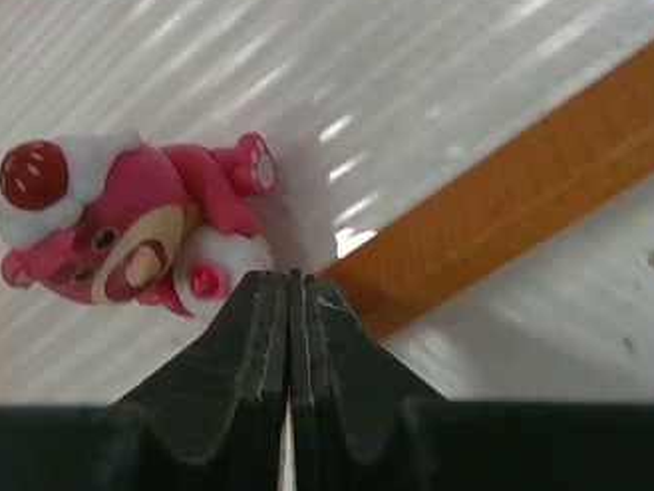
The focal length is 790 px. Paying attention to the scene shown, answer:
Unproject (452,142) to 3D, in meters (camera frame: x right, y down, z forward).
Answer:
(0.026, -0.022, 0.164)

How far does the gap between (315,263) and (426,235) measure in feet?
0.117

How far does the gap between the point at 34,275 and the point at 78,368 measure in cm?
7.7

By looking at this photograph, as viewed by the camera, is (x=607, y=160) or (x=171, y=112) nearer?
(x=607, y=160)

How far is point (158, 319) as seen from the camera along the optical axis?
205 millimetres

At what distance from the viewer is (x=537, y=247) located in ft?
0.520

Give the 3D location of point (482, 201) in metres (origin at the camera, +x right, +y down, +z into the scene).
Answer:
(0.029, -0.008, 0.147)

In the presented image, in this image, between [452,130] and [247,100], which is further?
[247,100]

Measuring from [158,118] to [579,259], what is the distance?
111mm

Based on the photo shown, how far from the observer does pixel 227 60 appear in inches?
7.52

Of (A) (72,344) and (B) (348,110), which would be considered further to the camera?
(A) (72,344)

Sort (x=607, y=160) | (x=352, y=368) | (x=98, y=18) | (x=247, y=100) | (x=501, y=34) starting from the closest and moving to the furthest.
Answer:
(x=352, y=368)
(x=607, y=160)
(x=501, y=34)
(x=247, y=100)
(x=98, y=18)

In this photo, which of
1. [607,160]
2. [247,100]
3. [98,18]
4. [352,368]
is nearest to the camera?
[352,368]

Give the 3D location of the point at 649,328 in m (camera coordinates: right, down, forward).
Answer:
(0.059, 0.015, 0.149)

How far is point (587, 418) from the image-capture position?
0.035 metres

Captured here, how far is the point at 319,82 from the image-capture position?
179 millimetres

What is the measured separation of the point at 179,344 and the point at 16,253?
6.0 cm

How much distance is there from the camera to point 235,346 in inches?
4.20

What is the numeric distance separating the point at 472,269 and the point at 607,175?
0.101 ft

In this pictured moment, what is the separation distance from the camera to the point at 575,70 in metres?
0.150

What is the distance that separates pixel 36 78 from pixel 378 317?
13.2 cm

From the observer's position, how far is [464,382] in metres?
0.167

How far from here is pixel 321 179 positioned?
0.589 feet
